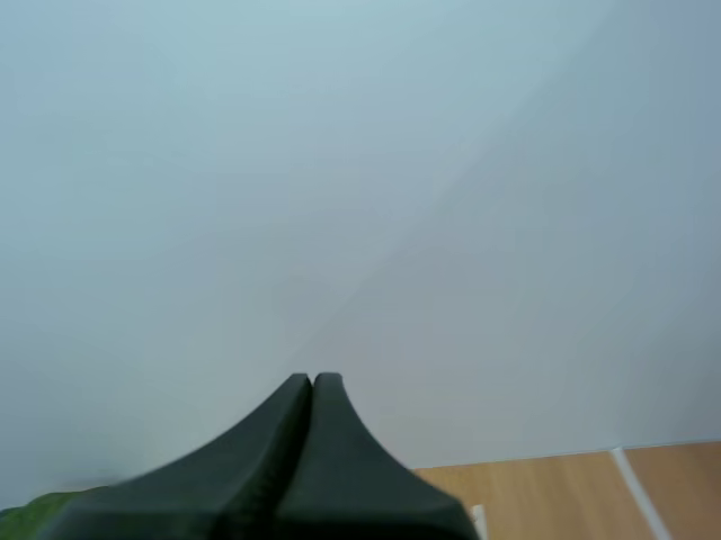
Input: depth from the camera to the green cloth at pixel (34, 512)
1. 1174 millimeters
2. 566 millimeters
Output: 2
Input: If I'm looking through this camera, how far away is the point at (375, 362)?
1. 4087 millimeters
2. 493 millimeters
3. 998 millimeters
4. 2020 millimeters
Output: 2
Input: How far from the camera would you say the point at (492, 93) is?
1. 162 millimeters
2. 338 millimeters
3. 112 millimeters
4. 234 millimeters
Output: 2
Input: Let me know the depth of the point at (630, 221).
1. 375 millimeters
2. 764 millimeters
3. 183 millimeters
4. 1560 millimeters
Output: 1
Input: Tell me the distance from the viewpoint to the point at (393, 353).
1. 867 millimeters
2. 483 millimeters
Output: 2
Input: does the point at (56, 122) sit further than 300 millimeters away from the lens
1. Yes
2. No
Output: 1
